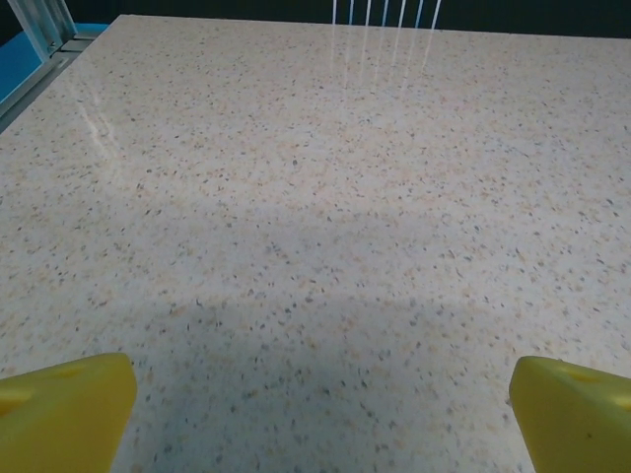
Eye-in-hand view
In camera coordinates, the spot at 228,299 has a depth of 19.6cm.
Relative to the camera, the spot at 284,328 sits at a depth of 18.6cm.
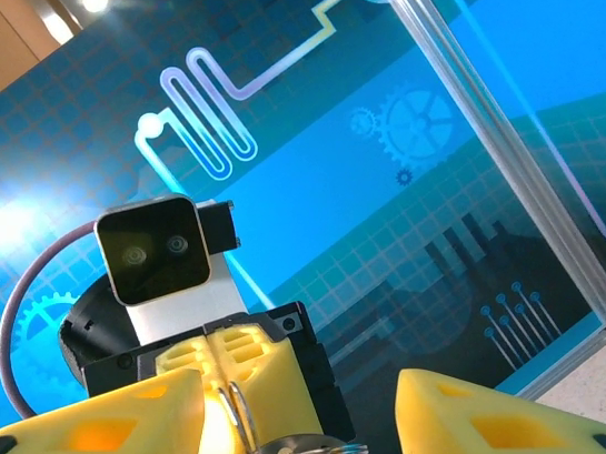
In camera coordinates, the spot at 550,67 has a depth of 60.0cm.
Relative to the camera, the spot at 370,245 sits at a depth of 78.0cm.
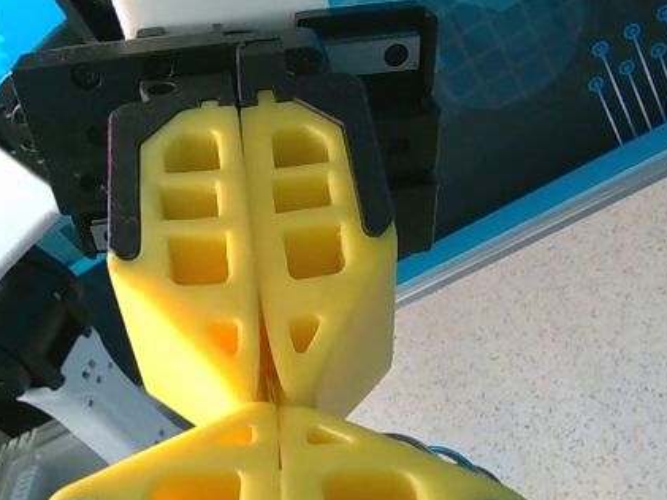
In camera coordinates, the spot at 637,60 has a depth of 73.5cm.
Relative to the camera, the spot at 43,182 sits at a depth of 28.7cm.
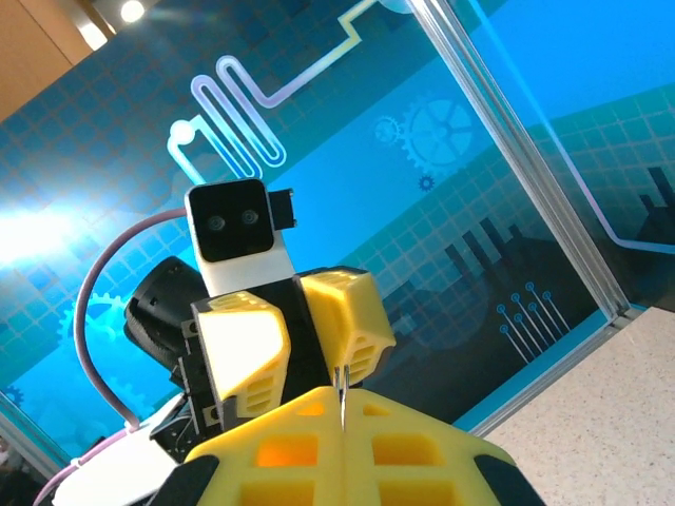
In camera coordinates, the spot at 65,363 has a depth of 73.3cm.
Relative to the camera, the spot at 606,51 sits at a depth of 50.6cm.
